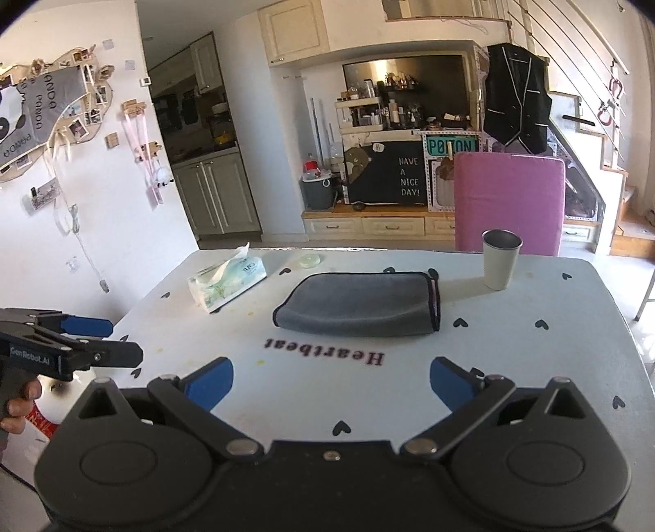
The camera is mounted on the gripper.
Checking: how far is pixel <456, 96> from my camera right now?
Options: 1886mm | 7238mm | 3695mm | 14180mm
1886mm

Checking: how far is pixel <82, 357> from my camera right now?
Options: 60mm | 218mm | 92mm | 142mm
142mm

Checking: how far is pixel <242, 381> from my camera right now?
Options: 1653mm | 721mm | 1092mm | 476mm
476mm

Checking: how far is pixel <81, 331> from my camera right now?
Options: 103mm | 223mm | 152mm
223mm

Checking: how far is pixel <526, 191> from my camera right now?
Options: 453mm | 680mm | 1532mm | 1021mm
1532mm

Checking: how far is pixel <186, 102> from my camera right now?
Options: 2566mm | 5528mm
2566mm

